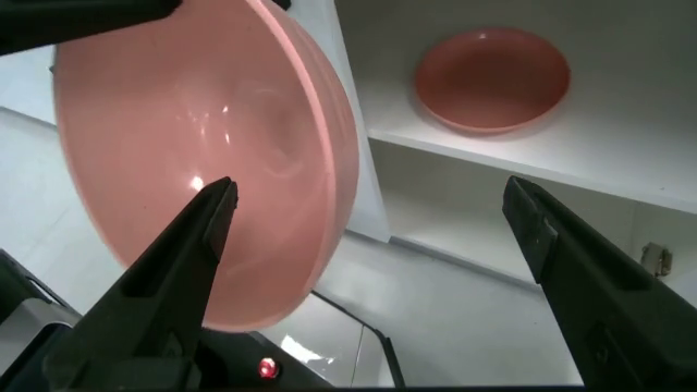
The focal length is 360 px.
1. Looking at the pink plate, how wide is it?
a: 10 cm
b: 16 cm
b
2. Between the pink plate and the bowl, what's closest to the camera?
a: the pink plate
b: the bowl
b
